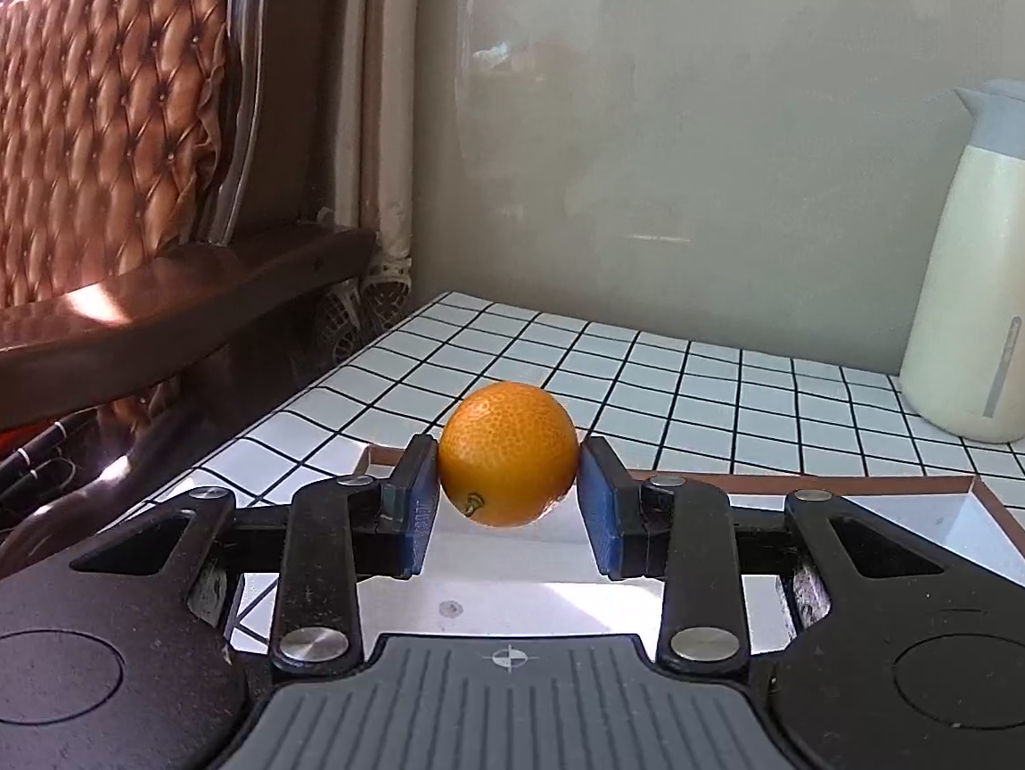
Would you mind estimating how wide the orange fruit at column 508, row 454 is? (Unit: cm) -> roughly 3.2 cm
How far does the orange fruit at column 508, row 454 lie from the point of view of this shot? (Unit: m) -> That's 0.136 m.
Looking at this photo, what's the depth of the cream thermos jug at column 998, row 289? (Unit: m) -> The cream thermos jug at column 998, row 289 sits about 0.380 m away.
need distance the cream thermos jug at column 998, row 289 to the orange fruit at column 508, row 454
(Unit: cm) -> About 42.4 cm.
